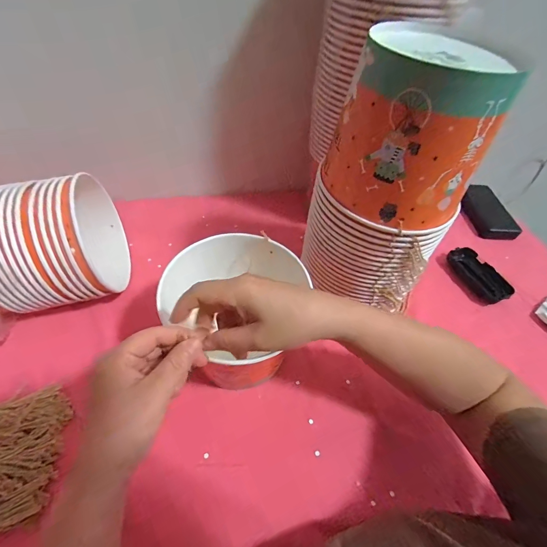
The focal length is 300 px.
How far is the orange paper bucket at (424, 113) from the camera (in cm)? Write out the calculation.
Edge pixels: (457, 37), (376, 223)
True size ≈ 19.0 cm
Size in the image = sqrt((457 - 376)^2 + (223 - 37)^2) = 203 px
Depth = focal length * true size / size in the image = 300 * 19.0 / 203 = 28.1 cm
